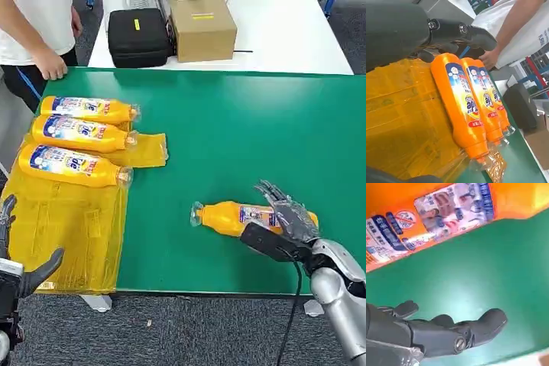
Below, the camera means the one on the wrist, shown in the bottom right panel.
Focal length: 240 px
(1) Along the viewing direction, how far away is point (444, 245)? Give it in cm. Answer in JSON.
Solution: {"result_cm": 29.6}
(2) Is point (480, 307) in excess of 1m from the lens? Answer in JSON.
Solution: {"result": false}
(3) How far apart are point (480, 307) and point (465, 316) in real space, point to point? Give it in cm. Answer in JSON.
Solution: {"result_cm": 3.7}
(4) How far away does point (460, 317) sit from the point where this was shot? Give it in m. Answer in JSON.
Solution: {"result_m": 0.450}
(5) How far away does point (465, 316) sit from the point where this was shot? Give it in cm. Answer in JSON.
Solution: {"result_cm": 45.2}
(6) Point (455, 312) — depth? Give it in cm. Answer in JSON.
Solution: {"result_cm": 43.2}
